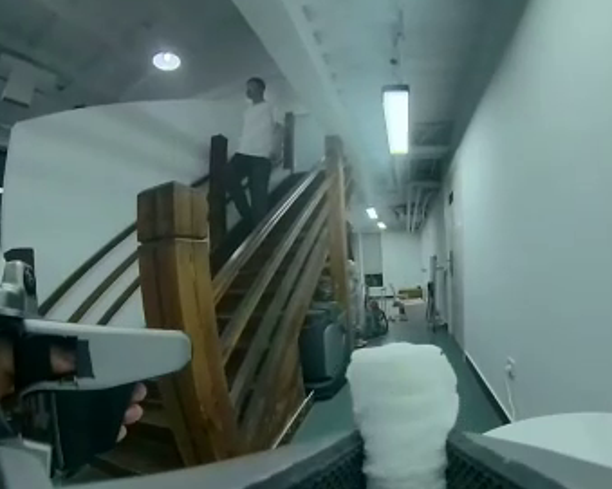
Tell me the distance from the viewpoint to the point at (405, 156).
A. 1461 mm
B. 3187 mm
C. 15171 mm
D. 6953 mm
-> B
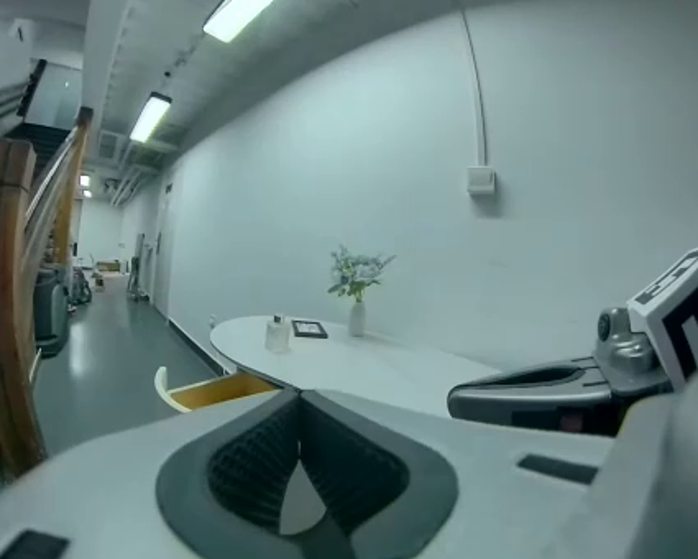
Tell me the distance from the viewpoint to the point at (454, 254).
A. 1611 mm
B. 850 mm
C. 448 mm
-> B
